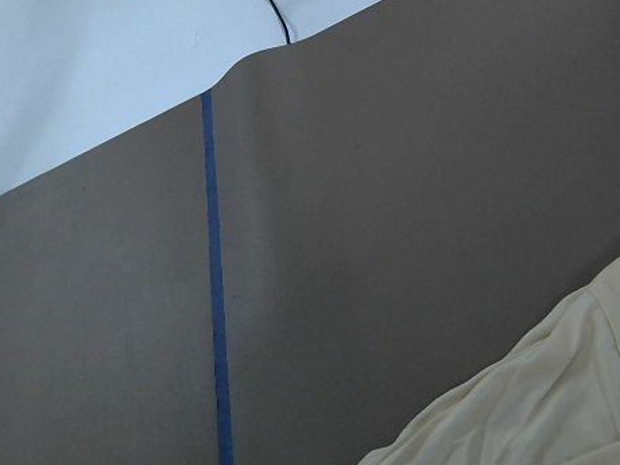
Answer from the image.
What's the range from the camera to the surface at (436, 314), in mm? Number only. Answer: 341
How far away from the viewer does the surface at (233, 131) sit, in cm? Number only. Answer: 48.1
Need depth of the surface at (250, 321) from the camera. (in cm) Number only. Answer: 40.4
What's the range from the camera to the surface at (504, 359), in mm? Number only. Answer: 310
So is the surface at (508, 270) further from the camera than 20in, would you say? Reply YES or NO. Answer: NO
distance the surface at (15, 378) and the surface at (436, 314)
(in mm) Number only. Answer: 342
